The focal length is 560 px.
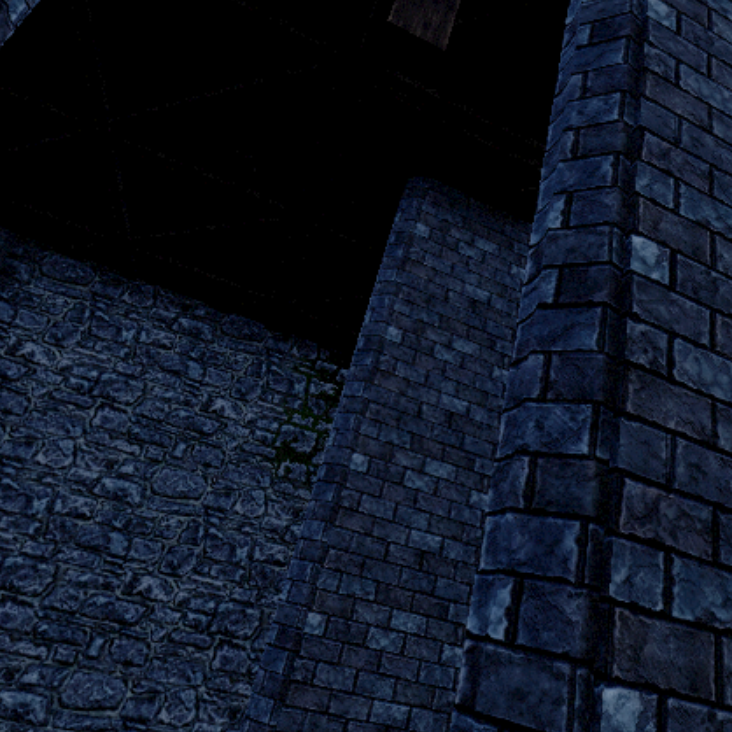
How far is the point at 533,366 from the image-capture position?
6.26 feet

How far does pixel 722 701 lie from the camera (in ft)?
4.81

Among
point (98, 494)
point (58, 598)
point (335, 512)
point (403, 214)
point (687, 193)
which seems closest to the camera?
point (687, 193)

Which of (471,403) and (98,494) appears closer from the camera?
(471,403)

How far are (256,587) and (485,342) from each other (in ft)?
22.9

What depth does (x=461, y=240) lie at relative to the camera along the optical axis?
275 inches

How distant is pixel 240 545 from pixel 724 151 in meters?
10.4

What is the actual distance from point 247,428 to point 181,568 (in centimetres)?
282

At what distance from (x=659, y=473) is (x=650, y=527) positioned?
0.58ft

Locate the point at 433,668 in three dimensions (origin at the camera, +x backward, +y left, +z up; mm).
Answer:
(-5187, -653, -2814)

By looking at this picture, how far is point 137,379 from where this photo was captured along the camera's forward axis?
37.7 feet

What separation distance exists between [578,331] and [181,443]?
1043cm

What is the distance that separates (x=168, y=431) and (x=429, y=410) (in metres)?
6.92

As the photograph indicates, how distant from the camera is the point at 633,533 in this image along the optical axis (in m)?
1.57

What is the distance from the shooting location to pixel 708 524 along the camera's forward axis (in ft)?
5.42

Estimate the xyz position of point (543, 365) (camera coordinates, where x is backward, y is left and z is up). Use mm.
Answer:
(-1892, -625, 3)

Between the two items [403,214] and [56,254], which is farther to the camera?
[56,254]

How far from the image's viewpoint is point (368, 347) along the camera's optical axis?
6246 mm

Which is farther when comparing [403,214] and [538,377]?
[403,214]

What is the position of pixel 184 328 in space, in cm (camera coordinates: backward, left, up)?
(-1207, 368, 78)

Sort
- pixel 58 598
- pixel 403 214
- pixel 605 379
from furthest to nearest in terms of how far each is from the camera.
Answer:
pixel 58 598
pixel 403 214
pixel 605 379

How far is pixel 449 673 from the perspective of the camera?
17.1ft

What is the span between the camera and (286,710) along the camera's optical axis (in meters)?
4.78
